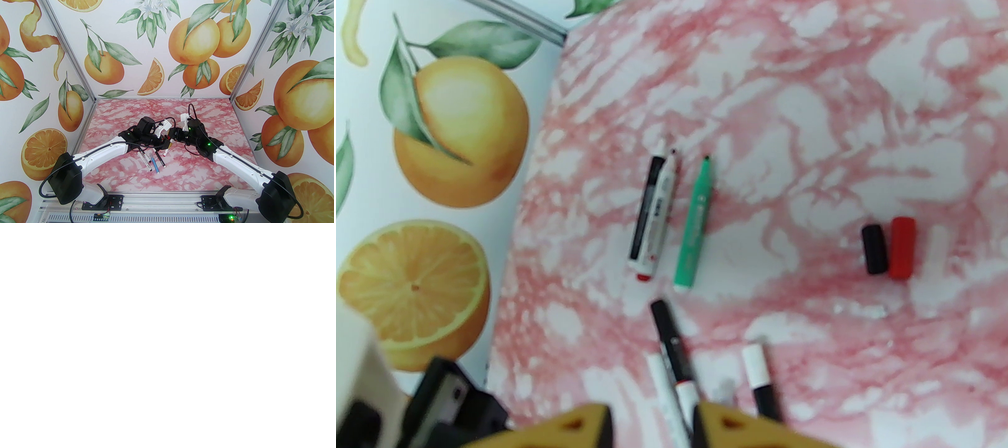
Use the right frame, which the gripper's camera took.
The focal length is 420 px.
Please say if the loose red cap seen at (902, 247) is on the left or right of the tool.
Right.

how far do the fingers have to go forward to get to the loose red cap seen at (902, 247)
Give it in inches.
5.1 inches.

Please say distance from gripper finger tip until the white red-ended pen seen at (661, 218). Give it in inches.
11.9 inches.

